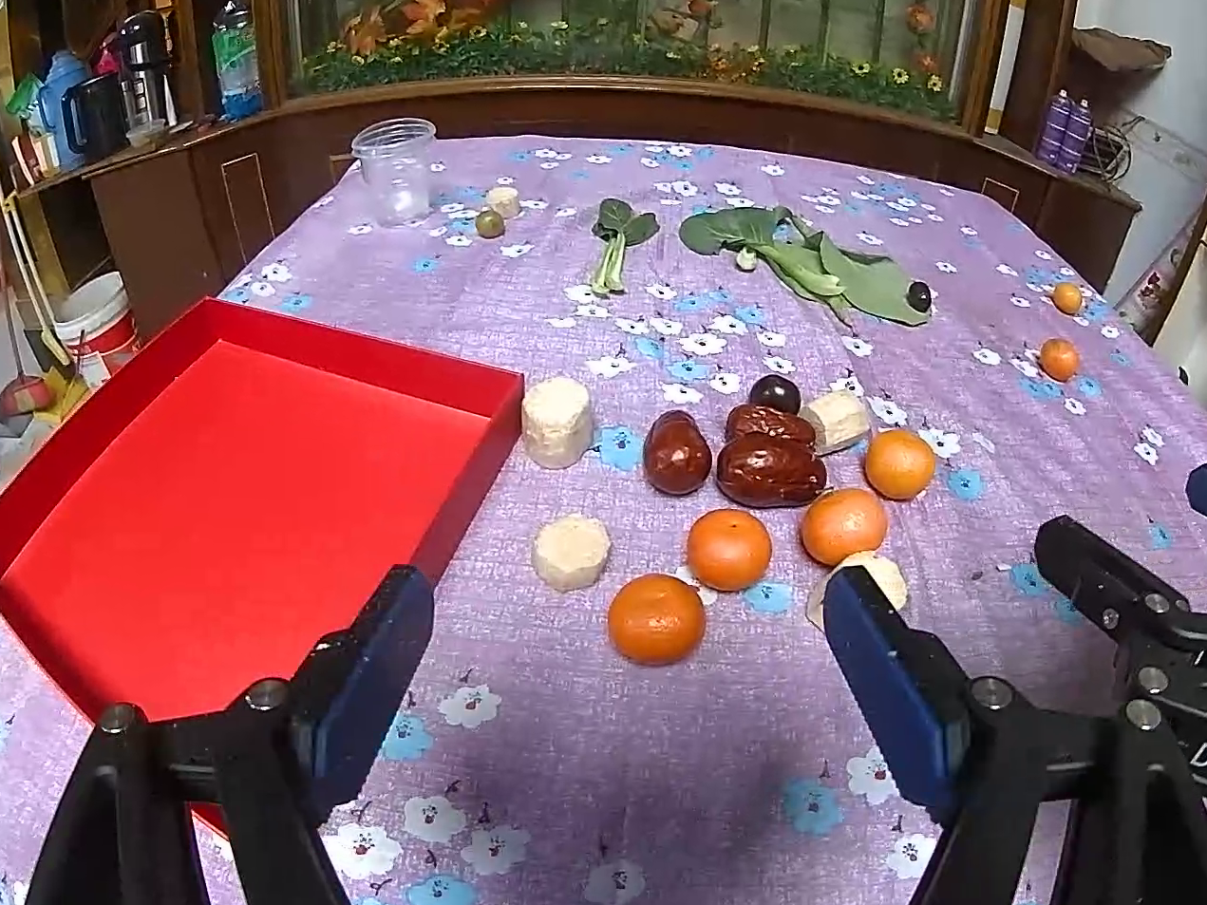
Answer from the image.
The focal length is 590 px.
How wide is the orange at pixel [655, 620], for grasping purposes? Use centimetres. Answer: The orange at pixel [655, 620] is roughly 3.4 centimetres across.
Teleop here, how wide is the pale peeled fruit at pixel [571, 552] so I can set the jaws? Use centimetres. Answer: The span of the pale peeled fruit at pixel [571, 552] from edge to edge is 3.1 centimetres.
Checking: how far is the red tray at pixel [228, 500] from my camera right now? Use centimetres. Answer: The depth at the red tray at pixel [228, 500] is 23.4 centimetres.
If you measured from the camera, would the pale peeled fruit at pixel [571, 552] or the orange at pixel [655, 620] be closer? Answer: Measured from the camera, the closer of the pale peeled fruit at pixel [571, 552] and the orange at pixel [655, 620] is the orange.
